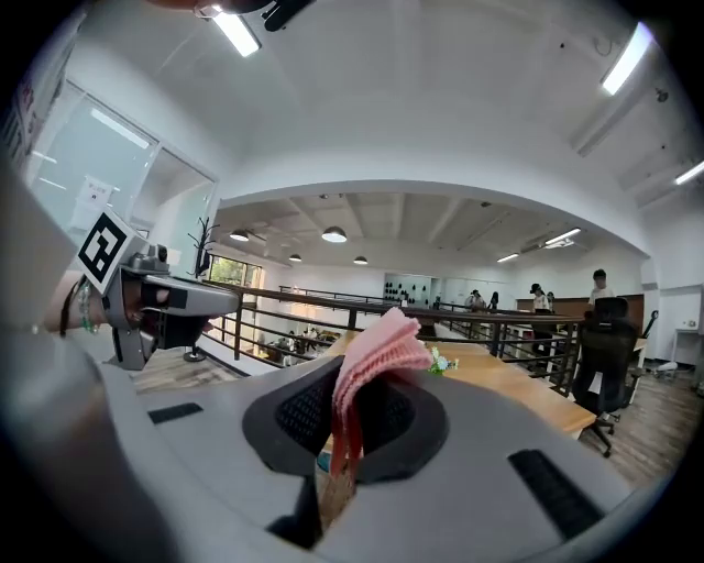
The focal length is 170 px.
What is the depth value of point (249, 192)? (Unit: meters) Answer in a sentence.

Looking through the camera, point (249, 192) is about 1.701 m away.

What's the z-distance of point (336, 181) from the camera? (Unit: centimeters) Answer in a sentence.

Point (336, 181) appears at a camera distance of 146.8 cm.

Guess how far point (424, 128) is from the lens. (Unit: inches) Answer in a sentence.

Along the camera's viewing axis, point (424, 128) is 53.8 in out.

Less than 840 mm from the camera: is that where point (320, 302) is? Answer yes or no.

no

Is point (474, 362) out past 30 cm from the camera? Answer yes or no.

yes

